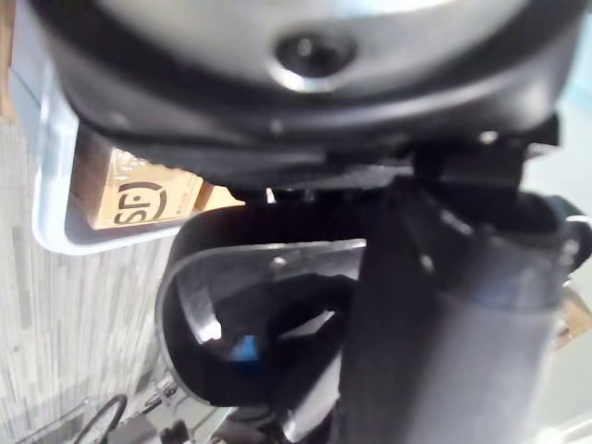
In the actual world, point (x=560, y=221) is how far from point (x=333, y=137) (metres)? 0.040 m
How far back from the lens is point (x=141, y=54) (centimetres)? 4.8 cm
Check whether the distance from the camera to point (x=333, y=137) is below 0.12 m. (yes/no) Yes
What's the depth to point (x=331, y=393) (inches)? 4.1 in
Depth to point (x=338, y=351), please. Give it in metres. 0.103 m
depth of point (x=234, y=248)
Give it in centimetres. 8.9 cm
